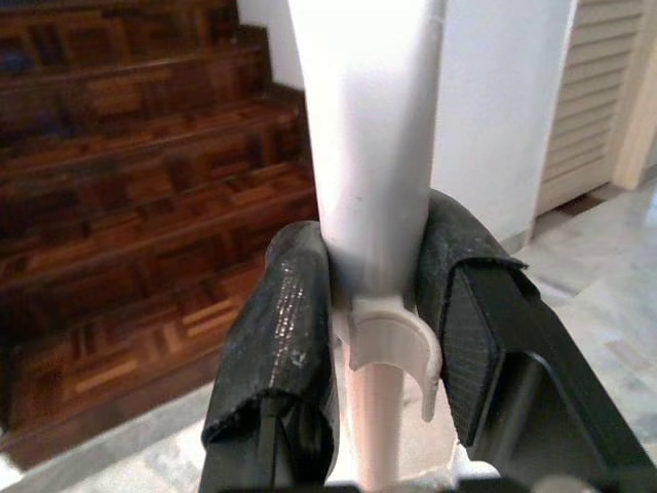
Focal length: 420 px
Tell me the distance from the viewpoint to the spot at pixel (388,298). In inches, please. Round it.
3in
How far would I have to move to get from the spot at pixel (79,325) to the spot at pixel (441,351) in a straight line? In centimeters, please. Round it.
110cm
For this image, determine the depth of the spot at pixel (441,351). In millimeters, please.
72mm
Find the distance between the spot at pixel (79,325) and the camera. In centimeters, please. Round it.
97cm
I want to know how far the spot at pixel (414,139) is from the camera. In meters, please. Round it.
0.07m
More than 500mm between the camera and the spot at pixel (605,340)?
yes
